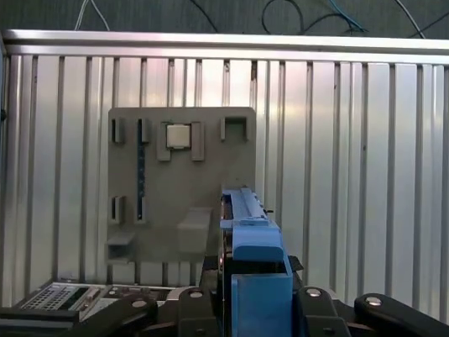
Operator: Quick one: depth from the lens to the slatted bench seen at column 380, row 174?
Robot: 0.477 m
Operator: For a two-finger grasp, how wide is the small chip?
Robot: 0.032 m
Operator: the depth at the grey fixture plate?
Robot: 0.469 m
